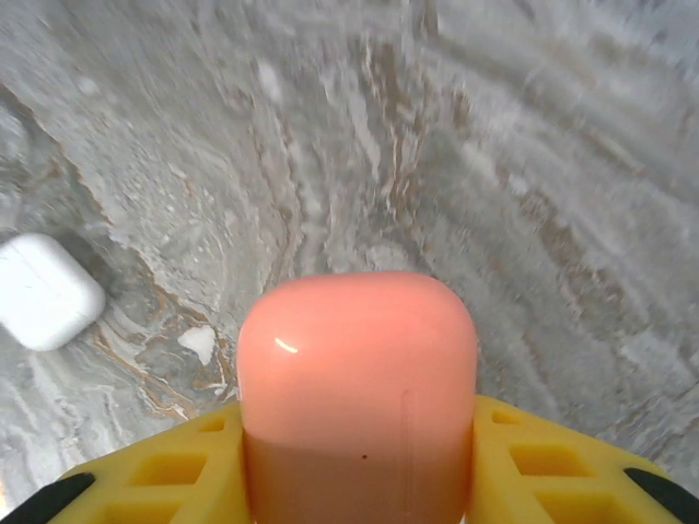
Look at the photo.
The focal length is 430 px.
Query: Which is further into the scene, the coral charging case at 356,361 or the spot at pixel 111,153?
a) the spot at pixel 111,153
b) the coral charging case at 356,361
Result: a
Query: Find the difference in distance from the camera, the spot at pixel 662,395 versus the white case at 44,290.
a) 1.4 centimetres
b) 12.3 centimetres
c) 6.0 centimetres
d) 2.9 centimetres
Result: c
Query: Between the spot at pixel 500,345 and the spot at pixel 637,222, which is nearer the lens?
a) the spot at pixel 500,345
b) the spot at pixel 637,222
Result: a
